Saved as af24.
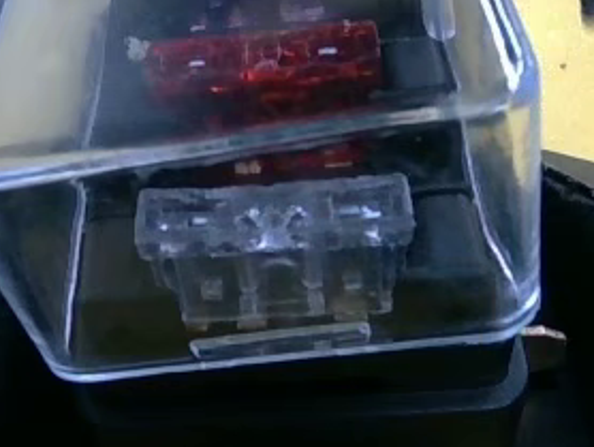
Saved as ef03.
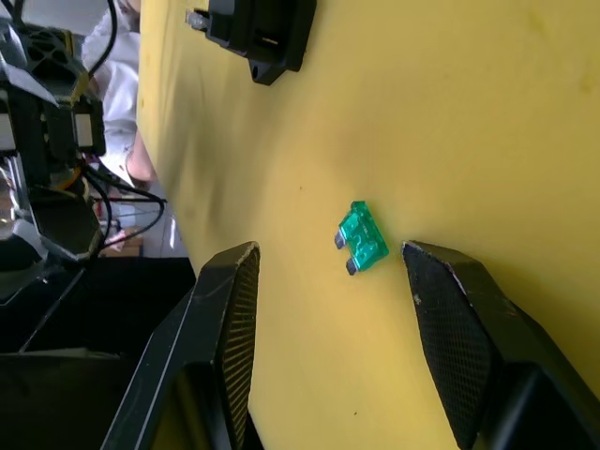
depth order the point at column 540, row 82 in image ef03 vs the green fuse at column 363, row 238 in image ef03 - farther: the green fuse at column 363, row 238 in image ef03
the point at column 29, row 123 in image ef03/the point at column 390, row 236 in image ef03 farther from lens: the point at column 29, row 123 in image ef03
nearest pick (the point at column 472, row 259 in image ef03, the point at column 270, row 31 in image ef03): the point at column 472, row 259 in image ef03
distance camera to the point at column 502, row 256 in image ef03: 3 in
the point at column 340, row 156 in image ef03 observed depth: 5 in
